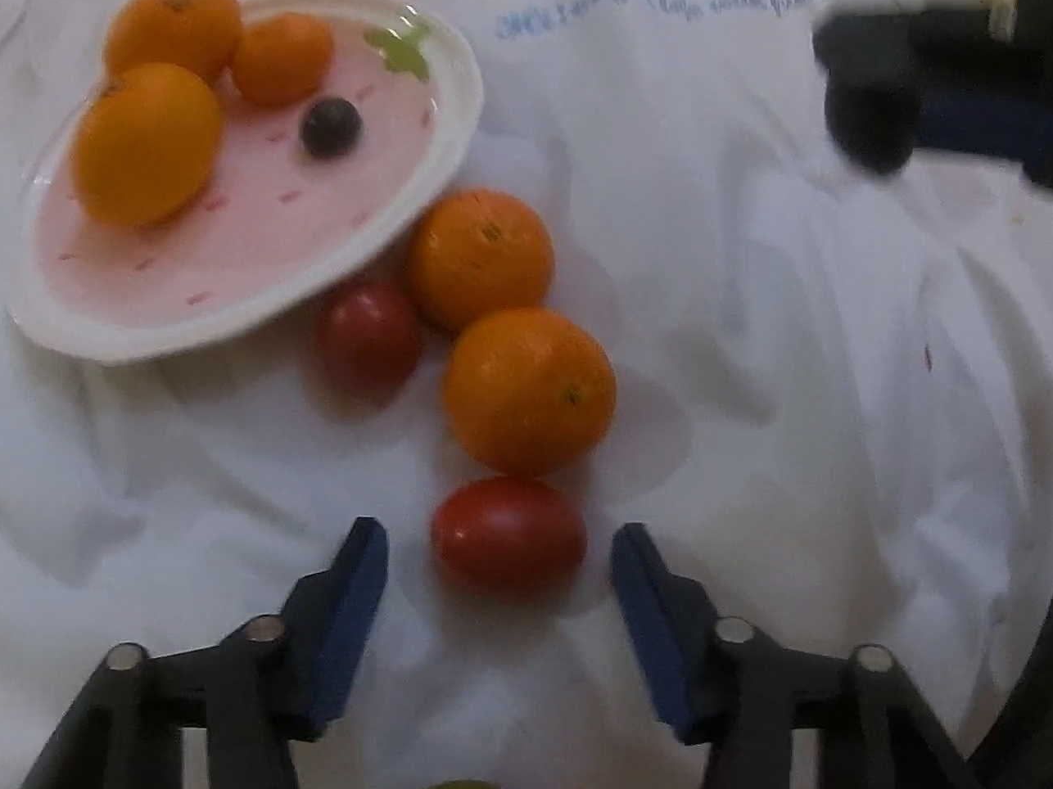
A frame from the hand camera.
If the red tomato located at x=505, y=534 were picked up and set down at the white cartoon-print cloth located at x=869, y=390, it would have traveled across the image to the right.
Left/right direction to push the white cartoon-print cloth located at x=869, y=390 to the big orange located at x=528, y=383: left.
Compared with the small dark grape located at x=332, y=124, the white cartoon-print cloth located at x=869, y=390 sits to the right in the photo.
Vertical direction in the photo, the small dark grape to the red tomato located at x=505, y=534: down.
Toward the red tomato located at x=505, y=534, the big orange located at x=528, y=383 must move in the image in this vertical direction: down.
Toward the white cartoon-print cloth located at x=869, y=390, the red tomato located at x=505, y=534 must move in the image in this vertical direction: up.
